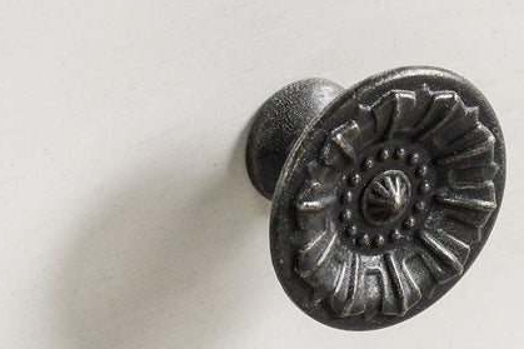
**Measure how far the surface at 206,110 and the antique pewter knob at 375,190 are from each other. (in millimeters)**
approx. 28 mm

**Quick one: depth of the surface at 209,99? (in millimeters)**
approx. 271 mm

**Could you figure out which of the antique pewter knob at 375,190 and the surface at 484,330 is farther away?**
the surface at 484,330

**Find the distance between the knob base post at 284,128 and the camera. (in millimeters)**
approx. 272 mm

